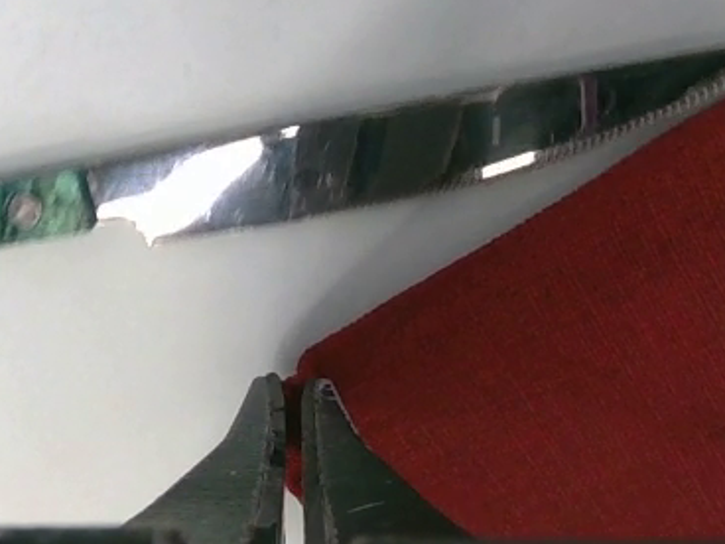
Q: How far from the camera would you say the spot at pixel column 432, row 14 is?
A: About 13.4 centimeters.
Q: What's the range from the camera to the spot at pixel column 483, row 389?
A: About 15.4 centimeters.
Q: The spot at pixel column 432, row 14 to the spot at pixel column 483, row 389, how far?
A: About 7.1 centimeters.
